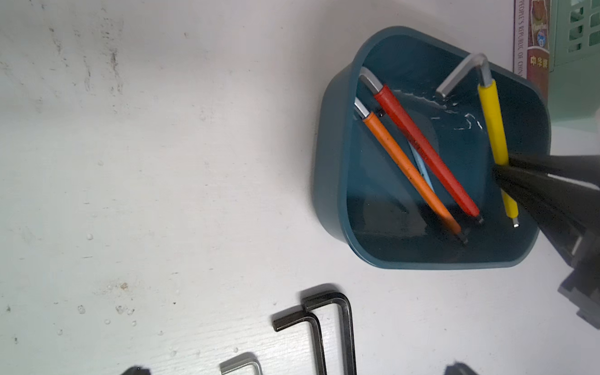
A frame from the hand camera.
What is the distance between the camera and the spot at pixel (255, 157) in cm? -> 24.7
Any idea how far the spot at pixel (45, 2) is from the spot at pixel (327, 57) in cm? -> 19.6
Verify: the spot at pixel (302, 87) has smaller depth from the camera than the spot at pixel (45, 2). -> no
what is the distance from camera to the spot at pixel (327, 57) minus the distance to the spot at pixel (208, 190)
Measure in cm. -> 4.2
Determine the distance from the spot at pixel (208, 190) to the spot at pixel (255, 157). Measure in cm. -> 4.5
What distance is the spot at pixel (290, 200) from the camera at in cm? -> 26.0
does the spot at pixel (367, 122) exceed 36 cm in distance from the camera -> no
